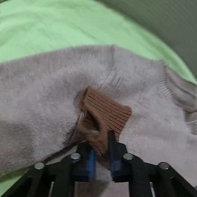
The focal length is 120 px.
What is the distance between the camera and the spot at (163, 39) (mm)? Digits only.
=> 211
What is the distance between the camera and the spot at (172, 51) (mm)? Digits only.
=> 207
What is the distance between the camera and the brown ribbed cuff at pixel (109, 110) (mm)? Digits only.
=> 125
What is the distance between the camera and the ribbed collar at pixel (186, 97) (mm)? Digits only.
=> 192
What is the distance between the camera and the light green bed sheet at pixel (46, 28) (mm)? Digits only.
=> 146
